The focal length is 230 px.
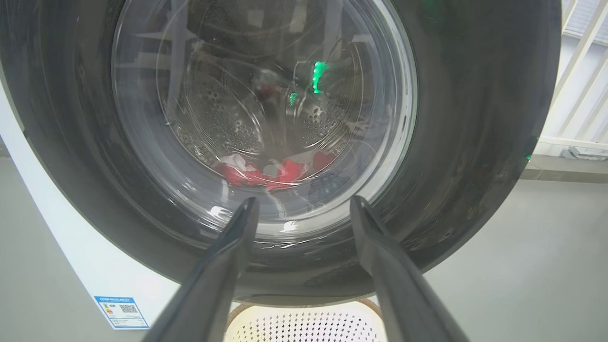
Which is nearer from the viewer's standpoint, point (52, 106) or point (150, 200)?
point (52, 106)

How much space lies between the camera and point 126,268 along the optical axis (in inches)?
13.70

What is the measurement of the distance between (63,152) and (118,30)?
5.32 inches

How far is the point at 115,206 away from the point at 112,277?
182 mm

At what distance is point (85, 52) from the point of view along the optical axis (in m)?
0.206

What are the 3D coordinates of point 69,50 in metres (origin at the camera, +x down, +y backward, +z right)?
(-0.108, -0.196, -0.215)

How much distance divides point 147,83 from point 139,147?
3.10 inches

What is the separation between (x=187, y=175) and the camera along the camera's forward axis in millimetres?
313

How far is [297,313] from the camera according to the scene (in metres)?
0.424

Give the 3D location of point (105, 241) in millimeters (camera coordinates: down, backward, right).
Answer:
(104, -319, -285)

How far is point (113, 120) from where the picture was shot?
0.252 metres

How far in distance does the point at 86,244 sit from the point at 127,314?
18.2 centimetres

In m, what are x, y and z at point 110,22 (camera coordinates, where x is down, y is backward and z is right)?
(-0.139, -0.207, -0.184)

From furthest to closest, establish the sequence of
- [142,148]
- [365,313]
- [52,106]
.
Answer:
[365,313], [142,148], [52,106]

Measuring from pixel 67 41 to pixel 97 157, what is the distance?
117 millimetres

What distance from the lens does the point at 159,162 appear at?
29.2 cm

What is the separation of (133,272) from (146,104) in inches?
10.62

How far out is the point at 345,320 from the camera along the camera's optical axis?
1.437 ft

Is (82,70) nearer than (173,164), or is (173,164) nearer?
(82,70)

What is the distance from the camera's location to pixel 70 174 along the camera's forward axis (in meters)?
0.232

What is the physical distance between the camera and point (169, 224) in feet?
0.955

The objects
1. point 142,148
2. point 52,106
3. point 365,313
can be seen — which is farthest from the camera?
point 365,313

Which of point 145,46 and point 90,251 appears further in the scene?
point 90,251
